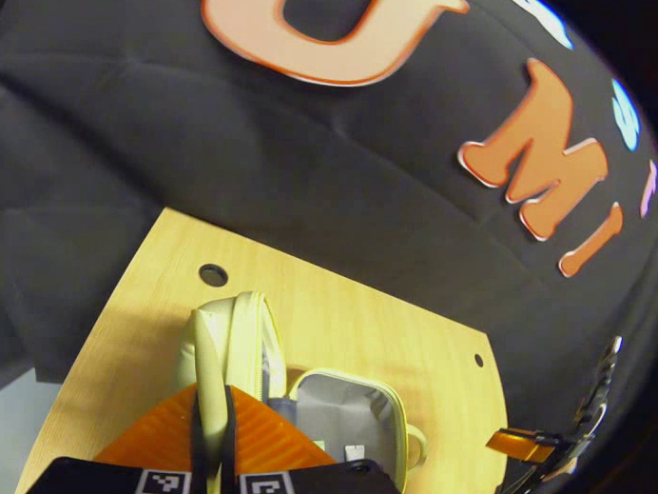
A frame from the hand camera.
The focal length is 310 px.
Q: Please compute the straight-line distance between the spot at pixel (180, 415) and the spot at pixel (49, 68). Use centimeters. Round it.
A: 60 centimeters
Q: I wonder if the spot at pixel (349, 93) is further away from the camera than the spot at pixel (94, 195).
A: no
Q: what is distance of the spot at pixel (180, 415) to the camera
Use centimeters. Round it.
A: 9 centimeters
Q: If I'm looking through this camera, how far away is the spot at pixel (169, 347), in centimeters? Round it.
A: 37 centimeters
